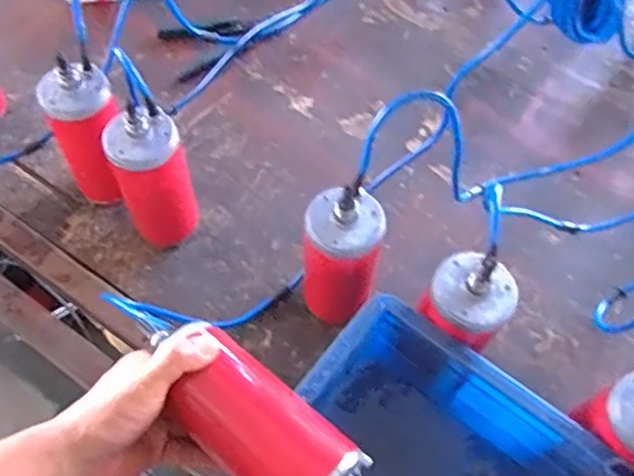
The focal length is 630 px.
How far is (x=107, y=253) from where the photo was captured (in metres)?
0.752

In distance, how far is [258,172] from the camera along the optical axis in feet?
2.687

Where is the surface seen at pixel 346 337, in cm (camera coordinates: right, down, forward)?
(2.6, 8.8, 55.6)

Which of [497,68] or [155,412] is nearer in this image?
[155,412]

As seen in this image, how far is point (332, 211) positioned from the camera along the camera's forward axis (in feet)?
1.915

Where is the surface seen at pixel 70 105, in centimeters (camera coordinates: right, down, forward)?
(-25.7, -13.8, 65.1)

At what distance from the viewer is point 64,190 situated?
79.5 cm

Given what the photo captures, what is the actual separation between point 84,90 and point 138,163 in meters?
0.112

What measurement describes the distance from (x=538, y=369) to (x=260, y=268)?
1.091ft

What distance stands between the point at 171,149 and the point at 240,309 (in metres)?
0.199

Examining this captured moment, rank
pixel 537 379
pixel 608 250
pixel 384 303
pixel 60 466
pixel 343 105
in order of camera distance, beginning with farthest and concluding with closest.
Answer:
pixel 343 105 > pixel 608 250 > pixel 537 379 > pixel 384 303 > pixel 60 466

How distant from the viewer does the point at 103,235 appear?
776 mm

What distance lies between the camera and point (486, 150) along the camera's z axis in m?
0.843

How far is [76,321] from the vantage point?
1297 mm

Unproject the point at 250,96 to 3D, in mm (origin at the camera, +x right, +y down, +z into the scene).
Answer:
(-92, -197, 876)

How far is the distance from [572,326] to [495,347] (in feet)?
0.317

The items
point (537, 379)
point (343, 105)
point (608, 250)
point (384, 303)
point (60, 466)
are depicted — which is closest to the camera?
point (60, 466)

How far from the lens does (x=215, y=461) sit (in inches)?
20.17

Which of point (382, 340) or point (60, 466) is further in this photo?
point (382, 340)

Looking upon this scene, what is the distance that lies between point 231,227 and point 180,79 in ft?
0.798

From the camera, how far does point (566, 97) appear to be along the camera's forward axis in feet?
2.950

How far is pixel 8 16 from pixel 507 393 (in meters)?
0.906

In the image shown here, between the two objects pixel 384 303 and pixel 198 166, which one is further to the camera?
pixel 198 166
